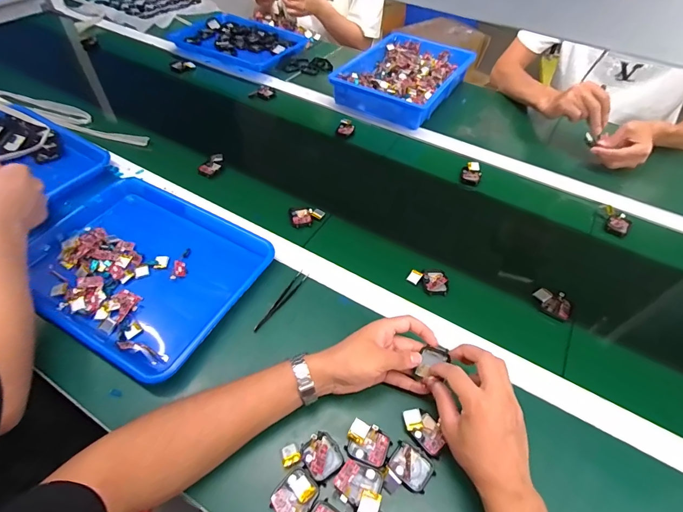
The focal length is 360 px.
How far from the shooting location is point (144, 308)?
0.501 m

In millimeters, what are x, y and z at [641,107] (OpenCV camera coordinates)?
(690, -341, 833)

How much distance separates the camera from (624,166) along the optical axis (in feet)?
2.332

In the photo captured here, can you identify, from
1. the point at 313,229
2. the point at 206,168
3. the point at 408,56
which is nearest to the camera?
the point at 313,229

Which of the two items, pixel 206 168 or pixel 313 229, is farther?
pixel 206 168

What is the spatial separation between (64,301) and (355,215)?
1.824 feet

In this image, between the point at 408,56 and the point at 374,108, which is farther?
the point at 408,56

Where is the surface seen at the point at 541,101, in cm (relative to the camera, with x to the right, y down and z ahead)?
(43.4, -33.5, 78.5)

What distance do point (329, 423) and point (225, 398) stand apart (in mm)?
125

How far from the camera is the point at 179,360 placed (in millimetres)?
437

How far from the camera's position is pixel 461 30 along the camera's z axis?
220.8 cm

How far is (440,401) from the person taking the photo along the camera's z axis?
15.62 inches

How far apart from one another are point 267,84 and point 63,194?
1.684ft

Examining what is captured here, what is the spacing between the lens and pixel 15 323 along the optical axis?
40.5cm

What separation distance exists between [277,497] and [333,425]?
0.299ft

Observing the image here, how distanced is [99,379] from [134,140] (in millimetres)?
462

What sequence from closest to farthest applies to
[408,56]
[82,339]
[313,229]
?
[82,339]
[313,229]
[408,56]

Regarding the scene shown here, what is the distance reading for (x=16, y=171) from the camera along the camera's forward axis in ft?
1.545

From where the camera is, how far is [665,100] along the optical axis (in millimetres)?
811

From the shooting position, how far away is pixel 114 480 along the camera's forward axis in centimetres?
32.0

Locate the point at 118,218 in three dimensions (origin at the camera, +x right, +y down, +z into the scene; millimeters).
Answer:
(-374, -63, 607)

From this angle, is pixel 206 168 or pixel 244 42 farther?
pixel 244 42

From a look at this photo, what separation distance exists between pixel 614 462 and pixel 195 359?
0.659 m
